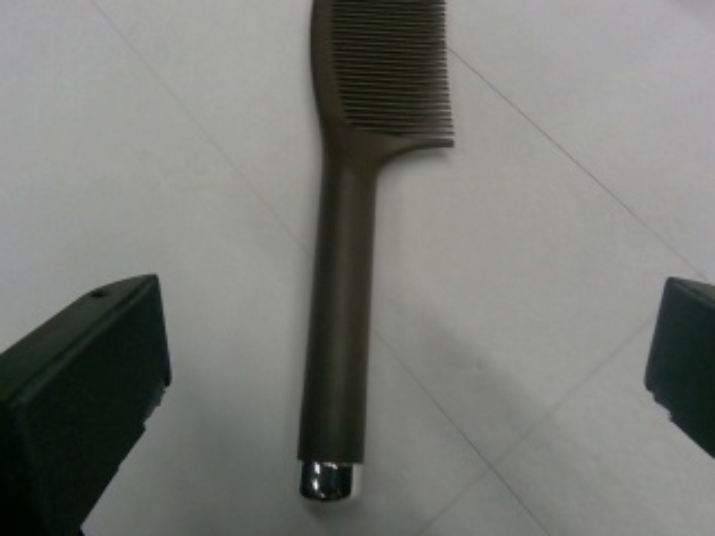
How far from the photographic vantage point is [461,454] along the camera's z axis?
147 mm

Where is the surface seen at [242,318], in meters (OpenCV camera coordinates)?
(-0.038, 0.017, 0.163)

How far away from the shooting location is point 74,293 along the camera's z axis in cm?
16.9

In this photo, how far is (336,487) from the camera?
5.54 inches

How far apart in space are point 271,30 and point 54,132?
3.66 inches

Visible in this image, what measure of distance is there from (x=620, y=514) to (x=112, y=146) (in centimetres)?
21.0

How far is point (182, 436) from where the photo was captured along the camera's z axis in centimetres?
15.4

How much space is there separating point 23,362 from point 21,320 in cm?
13.0

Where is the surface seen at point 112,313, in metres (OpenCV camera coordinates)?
(-0.038, 0.007, 0.075)

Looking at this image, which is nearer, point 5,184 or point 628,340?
point 628,340

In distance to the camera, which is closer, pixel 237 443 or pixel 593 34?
pixel 237 443

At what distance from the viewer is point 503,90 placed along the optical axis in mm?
178

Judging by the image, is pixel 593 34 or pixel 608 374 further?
pixel 593 34

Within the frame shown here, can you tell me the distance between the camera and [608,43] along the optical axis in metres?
0.180

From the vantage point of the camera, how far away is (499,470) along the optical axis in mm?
145

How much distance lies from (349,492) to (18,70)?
0.205 metres

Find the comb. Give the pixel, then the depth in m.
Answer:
(340, 291), 0.151 m

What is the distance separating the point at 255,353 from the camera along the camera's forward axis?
15.9 centimetres
